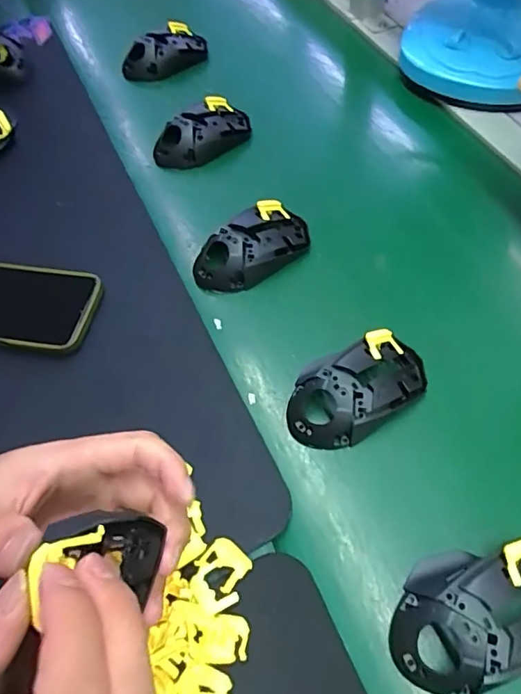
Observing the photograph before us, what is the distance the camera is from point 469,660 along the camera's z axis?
291 mm

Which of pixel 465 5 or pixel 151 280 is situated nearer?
pixel 151 280

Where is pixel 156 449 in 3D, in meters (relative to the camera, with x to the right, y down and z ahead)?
(-0.052, 0.051, 0.263)

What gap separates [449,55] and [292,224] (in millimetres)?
300

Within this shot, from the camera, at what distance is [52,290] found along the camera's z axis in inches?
18.09

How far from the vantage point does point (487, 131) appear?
0.574 metres

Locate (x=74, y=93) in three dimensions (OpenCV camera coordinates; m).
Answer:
(-0.227, -0.311, 0.621)

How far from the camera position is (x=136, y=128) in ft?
2.944

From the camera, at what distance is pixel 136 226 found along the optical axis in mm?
497

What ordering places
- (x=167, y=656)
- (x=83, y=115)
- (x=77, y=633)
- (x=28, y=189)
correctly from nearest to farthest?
(x=77, y=633)
(x=167, y=656)
(x=28, y=189)
(x=83, y=115)

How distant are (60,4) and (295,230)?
67.7 cm

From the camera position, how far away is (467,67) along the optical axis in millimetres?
552

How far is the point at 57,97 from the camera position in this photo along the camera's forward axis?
2.024ft

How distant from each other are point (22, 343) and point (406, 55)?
530 mm

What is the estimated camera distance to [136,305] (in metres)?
0.462

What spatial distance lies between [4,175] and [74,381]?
277 mm

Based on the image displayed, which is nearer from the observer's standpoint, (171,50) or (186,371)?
(186,371)

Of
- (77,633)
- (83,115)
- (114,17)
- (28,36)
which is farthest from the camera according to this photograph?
(114,17)

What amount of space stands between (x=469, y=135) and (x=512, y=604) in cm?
48.3

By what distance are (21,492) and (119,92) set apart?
0.816 metres

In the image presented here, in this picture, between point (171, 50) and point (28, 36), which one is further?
point (28, 36)

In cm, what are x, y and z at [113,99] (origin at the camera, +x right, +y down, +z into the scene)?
(-25.6, -43.4, 88.5)

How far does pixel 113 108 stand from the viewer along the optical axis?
2.919ft
